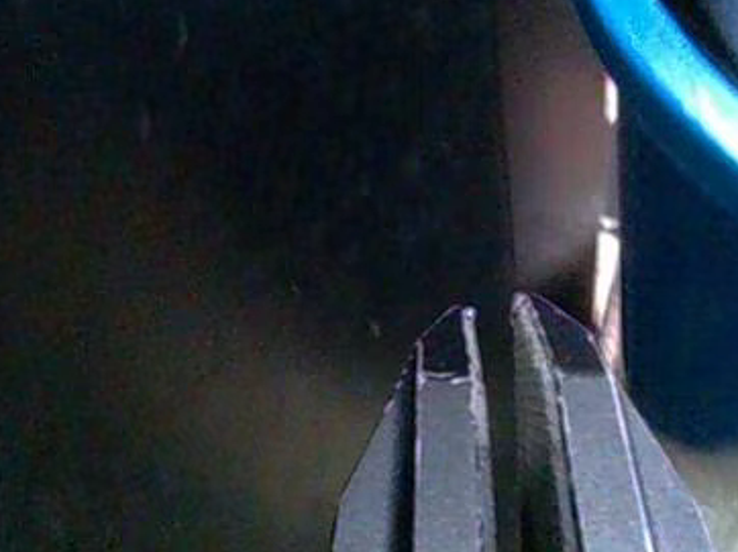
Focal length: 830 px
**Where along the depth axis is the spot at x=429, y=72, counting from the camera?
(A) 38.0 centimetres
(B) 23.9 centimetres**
B

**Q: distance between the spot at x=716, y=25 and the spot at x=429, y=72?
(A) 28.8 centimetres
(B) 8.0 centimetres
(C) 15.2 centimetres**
B

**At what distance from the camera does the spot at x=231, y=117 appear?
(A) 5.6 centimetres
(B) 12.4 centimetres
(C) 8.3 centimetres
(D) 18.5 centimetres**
D

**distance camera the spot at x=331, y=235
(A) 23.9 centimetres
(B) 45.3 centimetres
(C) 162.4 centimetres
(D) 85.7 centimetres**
A

